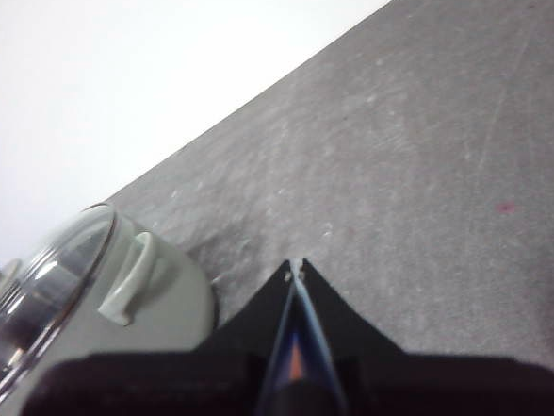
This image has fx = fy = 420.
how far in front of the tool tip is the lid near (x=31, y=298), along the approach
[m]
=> 0.254 metres.
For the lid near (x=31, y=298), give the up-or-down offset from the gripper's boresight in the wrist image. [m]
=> 0.193 metres down.
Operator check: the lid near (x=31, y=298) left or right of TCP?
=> Left.
